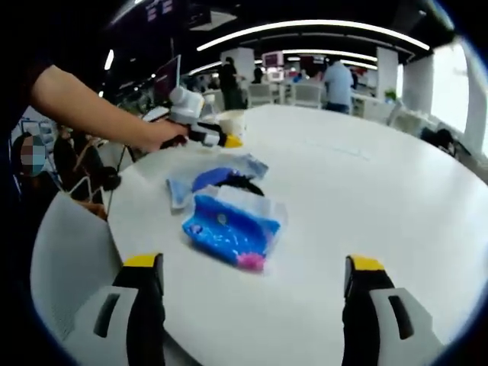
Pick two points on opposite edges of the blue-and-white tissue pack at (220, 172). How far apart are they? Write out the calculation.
Actual size ≈ 20.8 cm
Endpoints: (170, 191), (256, 159)
Size in the image = √((256 − 170)² + (191 − 159)²) = 92 px
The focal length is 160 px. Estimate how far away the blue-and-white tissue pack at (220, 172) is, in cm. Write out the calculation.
Depth = focal length × actual size / size in the image = 160 × 20.8 / 92 = 36.2 cm
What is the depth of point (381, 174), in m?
0.321
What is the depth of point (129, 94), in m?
3.588
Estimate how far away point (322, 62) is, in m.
2.250
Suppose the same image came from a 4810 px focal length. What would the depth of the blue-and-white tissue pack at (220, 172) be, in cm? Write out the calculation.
Depth = focal length × actual size / size in the image = 4810 × 20.8 / 92 = 1087.5 cm
